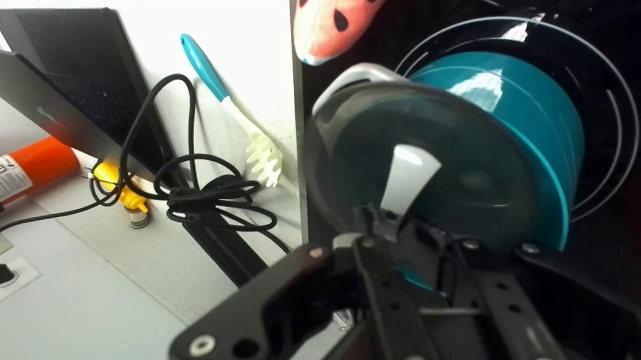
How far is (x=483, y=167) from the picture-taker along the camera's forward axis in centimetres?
14.3

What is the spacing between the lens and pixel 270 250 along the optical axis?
0.48m

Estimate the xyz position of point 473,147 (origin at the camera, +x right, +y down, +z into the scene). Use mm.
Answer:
(58, -13, 140)

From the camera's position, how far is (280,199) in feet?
1.33

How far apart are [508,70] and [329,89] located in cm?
8.4

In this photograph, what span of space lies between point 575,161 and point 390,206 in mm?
87

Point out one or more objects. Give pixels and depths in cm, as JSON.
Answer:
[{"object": "shiny teal pot", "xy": [540, 110], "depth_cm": 15.1}]

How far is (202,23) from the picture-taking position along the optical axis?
0.33 m

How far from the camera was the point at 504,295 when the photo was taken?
0.304 feet

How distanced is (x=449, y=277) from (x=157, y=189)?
348mm

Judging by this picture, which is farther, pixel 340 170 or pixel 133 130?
pixel 133 130

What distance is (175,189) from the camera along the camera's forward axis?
1.340 ft

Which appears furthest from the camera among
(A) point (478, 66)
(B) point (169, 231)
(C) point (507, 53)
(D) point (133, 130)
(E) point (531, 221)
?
(B) point (169, 231)

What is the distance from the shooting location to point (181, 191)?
39.8cm

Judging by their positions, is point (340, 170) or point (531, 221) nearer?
point (531, 221)

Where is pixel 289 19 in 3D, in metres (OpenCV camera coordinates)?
(-0.024, -0.118, 0.269)

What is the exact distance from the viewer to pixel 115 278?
23.92 inches

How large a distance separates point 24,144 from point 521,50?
1.02 metres
